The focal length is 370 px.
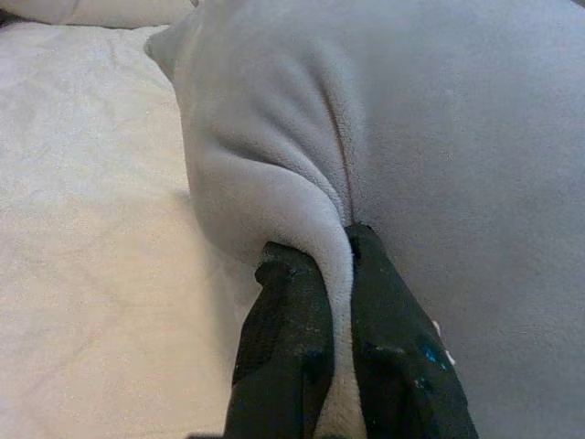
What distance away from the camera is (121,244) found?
36.9cm

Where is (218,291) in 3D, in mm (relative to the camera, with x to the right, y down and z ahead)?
(-68, 61, 338)

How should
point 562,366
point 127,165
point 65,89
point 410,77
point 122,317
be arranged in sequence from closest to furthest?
1. point 562,366
2. point 410,77
3. point 122,317
4. point 127,165
5. point 65,89

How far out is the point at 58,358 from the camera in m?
0.279

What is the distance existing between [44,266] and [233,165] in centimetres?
32.0

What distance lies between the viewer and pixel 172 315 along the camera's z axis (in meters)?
0.317

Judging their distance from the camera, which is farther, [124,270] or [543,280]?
[124,270]

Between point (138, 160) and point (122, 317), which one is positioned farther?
point (138, 160)

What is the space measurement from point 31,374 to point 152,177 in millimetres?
247

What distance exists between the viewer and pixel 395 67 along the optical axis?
10.3 cm

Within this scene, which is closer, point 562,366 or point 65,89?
point 562,366

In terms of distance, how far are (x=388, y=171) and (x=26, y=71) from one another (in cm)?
78.7

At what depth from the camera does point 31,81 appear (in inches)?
24.66

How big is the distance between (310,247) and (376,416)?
33 mm

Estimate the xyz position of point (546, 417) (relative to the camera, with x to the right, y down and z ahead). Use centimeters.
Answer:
(5.4, 4.1, 8.1)

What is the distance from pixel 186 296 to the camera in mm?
332

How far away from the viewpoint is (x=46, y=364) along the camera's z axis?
275mm

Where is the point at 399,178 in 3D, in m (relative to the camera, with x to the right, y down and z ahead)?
(0.027, -0.011, 0.097)

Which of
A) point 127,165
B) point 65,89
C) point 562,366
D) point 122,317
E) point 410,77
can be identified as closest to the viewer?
point 562,366

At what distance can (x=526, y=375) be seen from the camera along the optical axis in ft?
0.268

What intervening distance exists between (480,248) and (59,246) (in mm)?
384

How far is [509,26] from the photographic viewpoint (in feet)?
0.328
